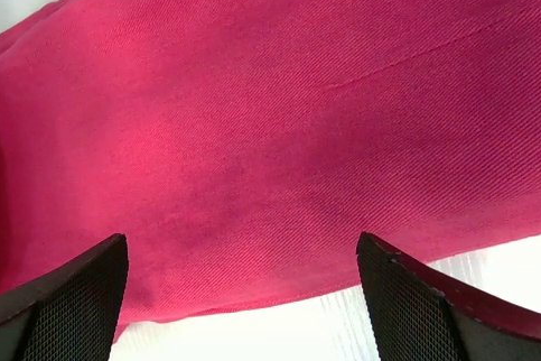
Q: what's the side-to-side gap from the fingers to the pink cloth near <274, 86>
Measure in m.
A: right 0.017
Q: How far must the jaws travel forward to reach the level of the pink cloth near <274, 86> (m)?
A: 0.104
